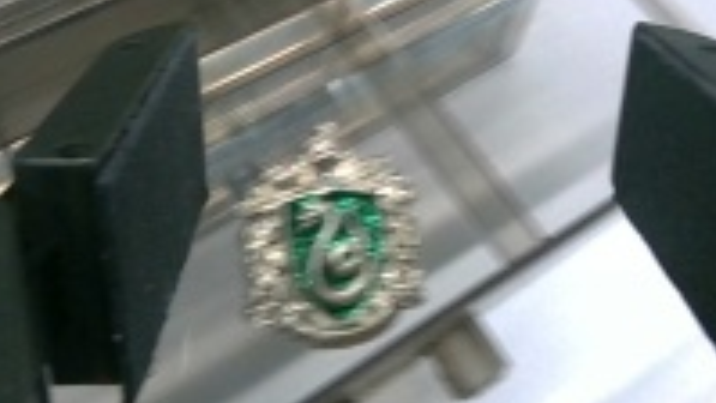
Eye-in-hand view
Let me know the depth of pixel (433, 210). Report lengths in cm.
24.1 cm
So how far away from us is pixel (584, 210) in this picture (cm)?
24.4 cm
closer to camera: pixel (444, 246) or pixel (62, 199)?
pixel (62, 199)
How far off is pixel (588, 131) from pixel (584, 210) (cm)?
3.1 cm
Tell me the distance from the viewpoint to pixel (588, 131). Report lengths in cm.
25.9 cm
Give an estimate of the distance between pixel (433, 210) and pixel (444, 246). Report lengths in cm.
1.2 cm
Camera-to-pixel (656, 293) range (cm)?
23.4 cm
